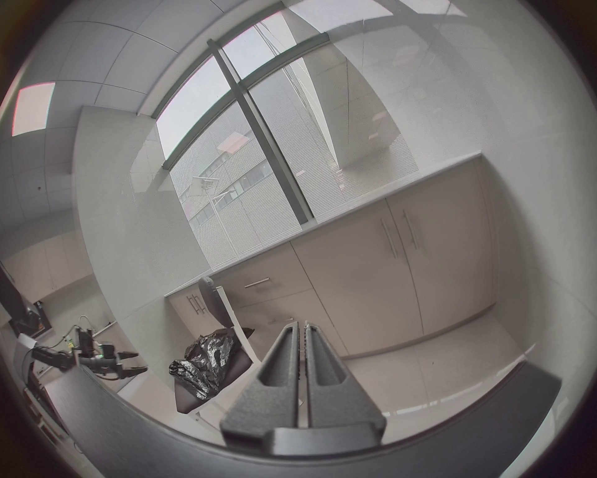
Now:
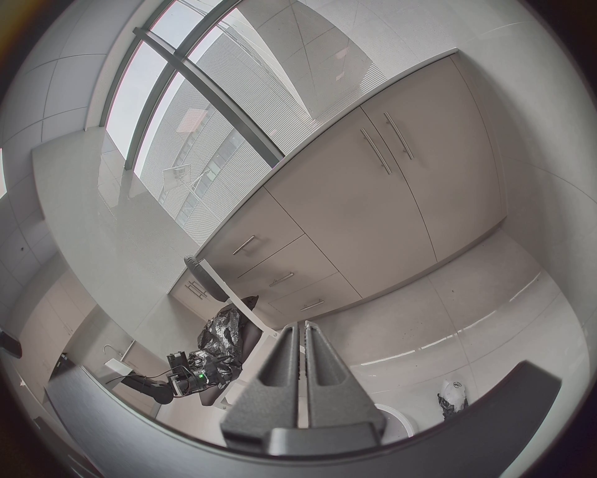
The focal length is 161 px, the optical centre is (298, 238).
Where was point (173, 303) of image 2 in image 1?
[167, 307]
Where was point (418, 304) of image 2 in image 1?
[399, 370]
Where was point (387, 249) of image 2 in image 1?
[380, 317]
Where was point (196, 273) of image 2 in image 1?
[210, 295]
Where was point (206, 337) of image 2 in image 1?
[195, 351]
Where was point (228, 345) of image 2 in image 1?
[214, 365]
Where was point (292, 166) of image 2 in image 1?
[318, 233]
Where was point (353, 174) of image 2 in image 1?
[366, 251]
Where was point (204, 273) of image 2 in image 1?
[219, 299]
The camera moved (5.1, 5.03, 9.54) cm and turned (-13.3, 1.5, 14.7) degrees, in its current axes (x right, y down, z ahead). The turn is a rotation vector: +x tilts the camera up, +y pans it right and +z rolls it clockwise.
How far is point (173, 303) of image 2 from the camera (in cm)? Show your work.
Match in image 1: (167, 307)
Lens distortion: too large to triangulate
Depth ≈ 102.8 cm
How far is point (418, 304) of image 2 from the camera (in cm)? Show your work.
Match in image 1: (399, 370)
Lens distortion: too large to triangulate
Depth ≈ 59.4 cm
